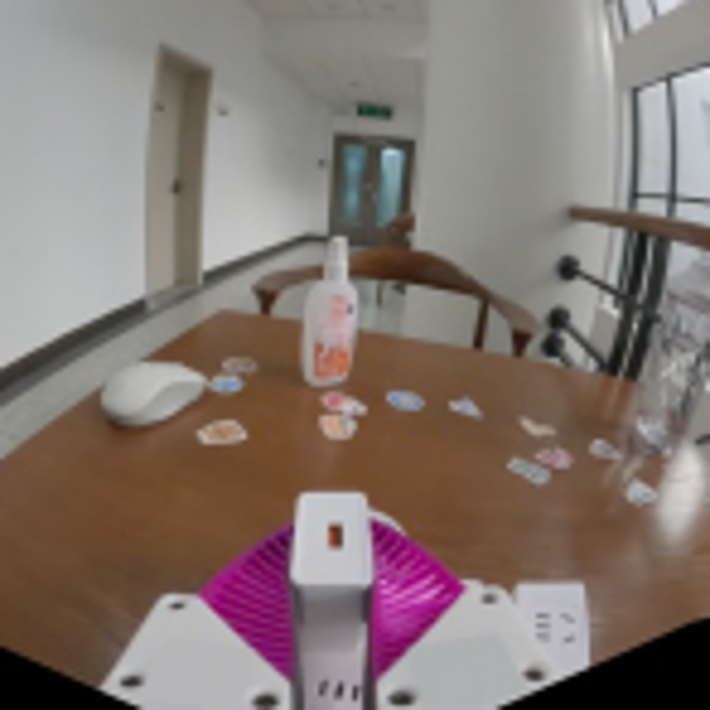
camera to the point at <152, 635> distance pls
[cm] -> approximately 7.1 centimeters
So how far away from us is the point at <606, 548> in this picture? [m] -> approximately 0.243 meters
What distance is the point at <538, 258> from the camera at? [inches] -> approximately 53.1 inches
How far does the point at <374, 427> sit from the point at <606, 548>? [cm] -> approximately 22.8 centimeters
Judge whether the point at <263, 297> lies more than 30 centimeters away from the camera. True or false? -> true
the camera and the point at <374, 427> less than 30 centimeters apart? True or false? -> false
